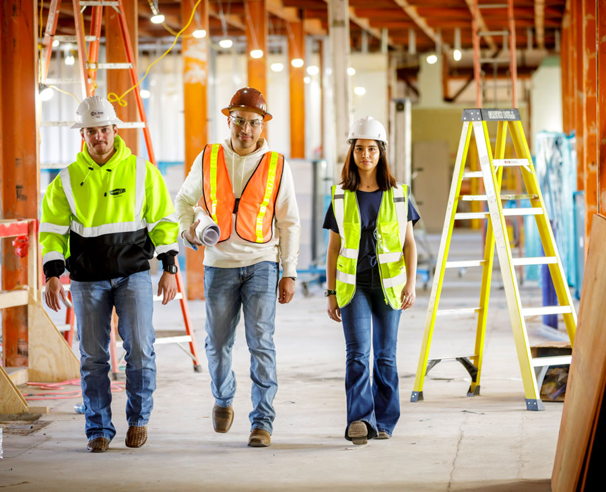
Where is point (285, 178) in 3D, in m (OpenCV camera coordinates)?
(-0.10, -0.38, 8.11)

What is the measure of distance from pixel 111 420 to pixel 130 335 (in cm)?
120

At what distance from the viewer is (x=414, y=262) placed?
8.01m

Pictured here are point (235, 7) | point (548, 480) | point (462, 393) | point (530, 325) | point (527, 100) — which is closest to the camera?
point (548, 480)

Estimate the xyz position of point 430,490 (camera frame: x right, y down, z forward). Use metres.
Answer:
(0.58, 1.12, 6.53)

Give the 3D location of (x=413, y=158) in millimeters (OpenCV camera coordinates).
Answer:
(3496, -2774, 45217)

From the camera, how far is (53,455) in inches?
306

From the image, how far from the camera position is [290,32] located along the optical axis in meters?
29.3

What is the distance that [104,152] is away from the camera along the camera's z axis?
779 centimetres

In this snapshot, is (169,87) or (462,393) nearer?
(462,393)

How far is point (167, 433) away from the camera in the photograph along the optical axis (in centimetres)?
857

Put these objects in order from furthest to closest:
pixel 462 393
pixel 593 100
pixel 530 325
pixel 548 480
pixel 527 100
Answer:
pixel 527 100 > pixel 530 325 > pixel 593 100 > pixel 462 393 > pixel 548 480

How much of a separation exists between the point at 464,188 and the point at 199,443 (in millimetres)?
41191

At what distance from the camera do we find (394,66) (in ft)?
124

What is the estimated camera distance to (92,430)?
7811 millimetres

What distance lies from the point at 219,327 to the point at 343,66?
10.8 meters

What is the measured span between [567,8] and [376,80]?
276 inches

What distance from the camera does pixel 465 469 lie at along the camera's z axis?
23.3ft

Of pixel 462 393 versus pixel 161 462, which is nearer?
pixel 161 462

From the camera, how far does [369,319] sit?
780cm

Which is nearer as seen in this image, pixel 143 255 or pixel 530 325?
pixel 143 255

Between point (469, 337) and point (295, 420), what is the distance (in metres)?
5.72

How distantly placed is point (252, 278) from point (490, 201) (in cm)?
225
